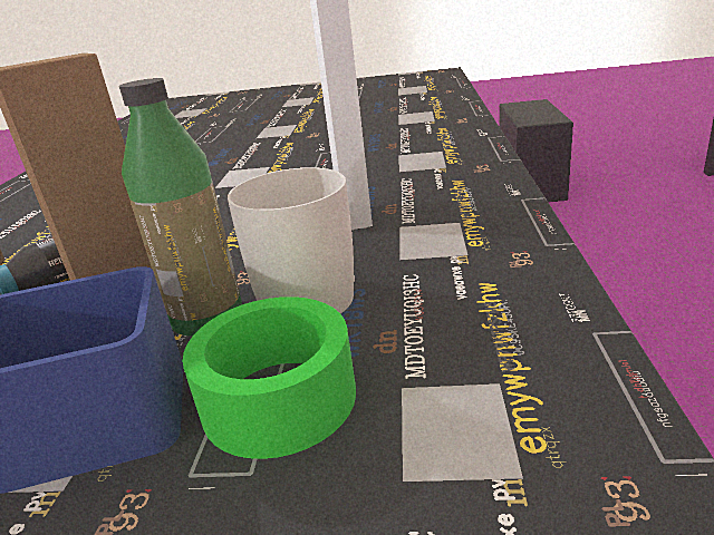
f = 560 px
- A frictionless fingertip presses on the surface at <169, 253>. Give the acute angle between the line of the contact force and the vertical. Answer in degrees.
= 90
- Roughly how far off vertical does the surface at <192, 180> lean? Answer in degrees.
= 0
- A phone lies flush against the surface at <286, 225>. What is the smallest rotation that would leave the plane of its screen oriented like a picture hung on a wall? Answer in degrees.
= 0
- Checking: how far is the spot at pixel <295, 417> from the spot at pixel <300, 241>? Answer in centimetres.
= 14
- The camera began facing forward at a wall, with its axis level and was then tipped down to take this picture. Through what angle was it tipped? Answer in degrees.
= 28
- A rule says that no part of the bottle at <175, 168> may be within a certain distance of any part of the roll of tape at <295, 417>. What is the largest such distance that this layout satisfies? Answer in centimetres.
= 6
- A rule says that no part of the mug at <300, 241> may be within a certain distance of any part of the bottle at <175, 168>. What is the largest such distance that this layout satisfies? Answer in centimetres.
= 1
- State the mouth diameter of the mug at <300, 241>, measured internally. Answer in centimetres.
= 9
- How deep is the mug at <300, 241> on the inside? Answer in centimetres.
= 10
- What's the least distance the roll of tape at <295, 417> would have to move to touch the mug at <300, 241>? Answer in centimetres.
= 3
